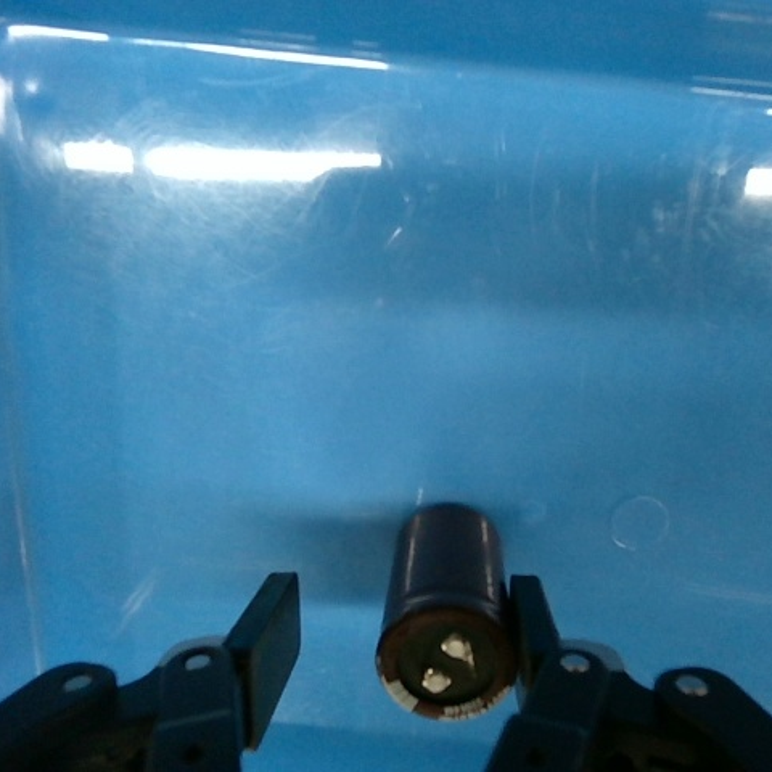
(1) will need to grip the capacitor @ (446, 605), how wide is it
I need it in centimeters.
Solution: 2.7 centimeters
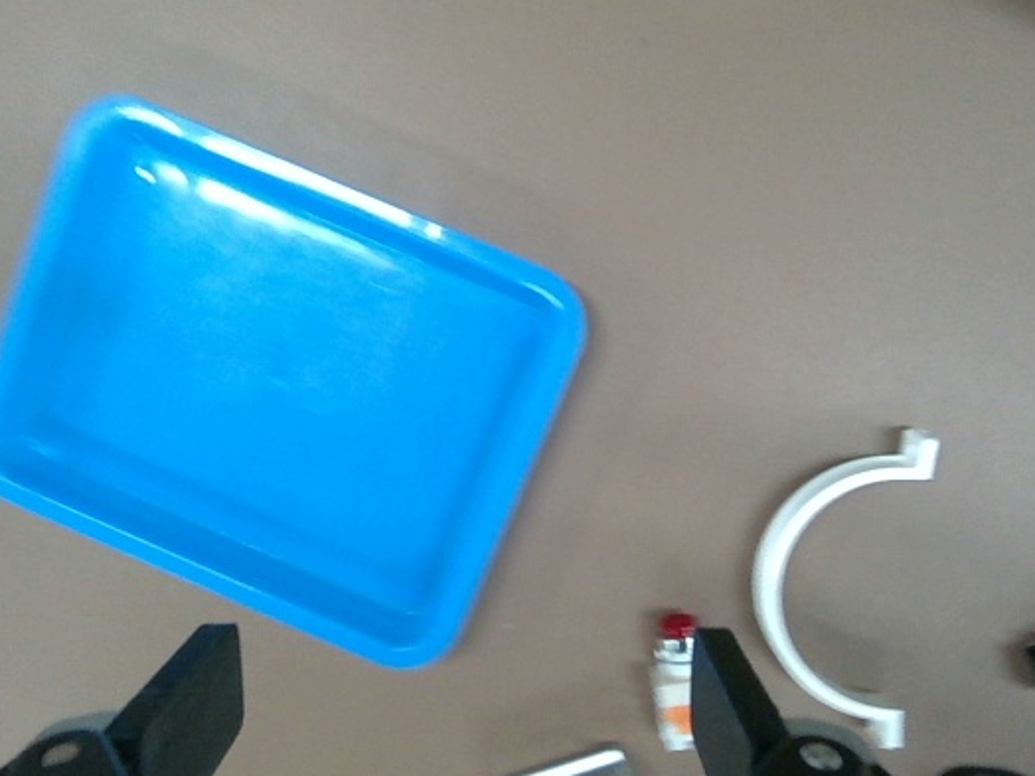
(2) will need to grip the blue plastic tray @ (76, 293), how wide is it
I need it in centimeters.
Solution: 33.5 centimeters
